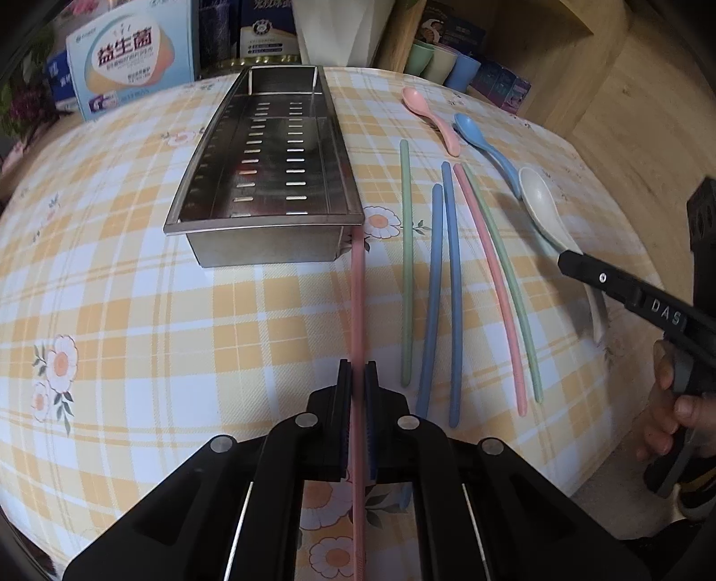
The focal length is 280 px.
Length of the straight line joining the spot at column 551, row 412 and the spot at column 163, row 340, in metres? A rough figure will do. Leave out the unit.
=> 0.24
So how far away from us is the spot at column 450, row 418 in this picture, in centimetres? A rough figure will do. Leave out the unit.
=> 13
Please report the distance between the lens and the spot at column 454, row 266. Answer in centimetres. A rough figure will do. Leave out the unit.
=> 17
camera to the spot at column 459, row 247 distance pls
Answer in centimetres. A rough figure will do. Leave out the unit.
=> 19
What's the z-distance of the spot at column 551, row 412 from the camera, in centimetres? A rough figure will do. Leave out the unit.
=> 14
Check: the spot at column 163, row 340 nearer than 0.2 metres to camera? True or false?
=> True.
